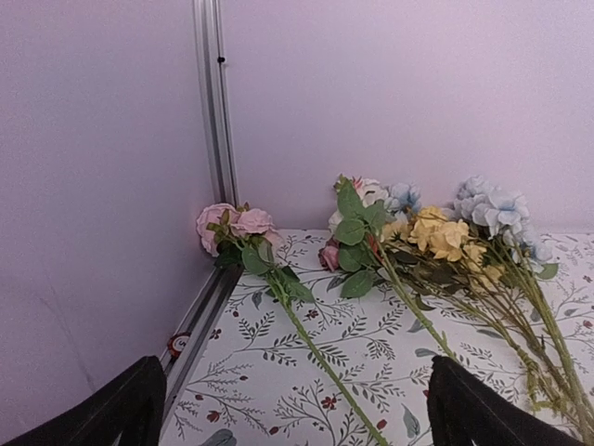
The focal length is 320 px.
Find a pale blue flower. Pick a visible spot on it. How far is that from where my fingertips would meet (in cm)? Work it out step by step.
Where the fingertips would meet: at (295, 379), depth ~ 9.4 cm
Pale blue flower: at (403, 195), depth ~ 44.3 cm
Ahead = object depth - fingertip depth = 44.3 - 9.4 = 34.9 cm
Right of the fingertips ~ 15.9 cm
Down from the fingertips ~ -8.6 cm
Distance = sqrt(ahead**2 + right**2 + down**2) = sqrt(34.9**2 + 15.9**2 + (-8.6)**2) = 39.3 cm
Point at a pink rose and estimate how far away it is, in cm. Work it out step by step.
Location: (254, 220)
Opposite edges: (231, 225), (271, 219)
Span in the image = sqrt((271 - 231)**2 + (225 - 219)**2) = 40 px
Real span ~ 5.6 cm
Depth = focal length * real span / span in the image = 320 * 5.6 / 40 = 44.8 cm
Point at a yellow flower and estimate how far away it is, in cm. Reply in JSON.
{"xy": [448, 237], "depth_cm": 35.1}
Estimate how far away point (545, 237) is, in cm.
42.5
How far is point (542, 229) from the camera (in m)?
0.451
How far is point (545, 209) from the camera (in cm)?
44.1
